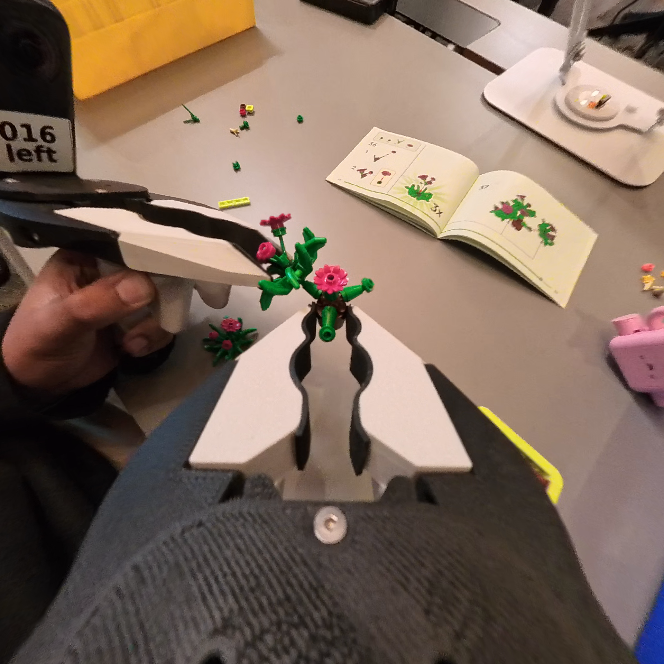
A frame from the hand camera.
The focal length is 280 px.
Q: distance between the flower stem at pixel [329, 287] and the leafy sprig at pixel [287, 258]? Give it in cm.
2.9 cm.
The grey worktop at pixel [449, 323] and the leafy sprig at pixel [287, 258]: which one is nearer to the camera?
The leafy sprig.
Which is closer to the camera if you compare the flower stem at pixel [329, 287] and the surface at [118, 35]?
The flower stem at pixel [329, 287].
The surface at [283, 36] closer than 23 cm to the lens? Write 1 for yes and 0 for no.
0
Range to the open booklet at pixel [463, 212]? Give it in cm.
28.2 cm.
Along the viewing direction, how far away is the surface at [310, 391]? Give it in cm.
22.6 cm.
